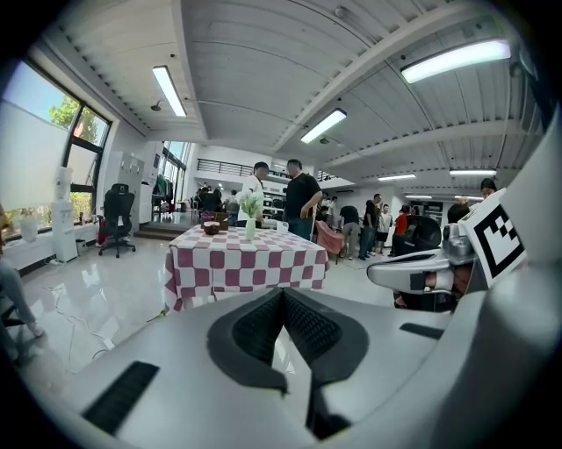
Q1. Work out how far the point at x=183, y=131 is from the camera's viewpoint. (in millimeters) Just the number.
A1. 2611

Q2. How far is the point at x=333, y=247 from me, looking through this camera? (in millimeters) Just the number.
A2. 2730

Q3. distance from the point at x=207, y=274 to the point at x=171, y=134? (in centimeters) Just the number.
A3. 420.7

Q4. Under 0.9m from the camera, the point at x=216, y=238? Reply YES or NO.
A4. YES.

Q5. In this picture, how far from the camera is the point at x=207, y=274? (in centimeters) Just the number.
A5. 52.0

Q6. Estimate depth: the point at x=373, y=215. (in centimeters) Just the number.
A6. 309.9

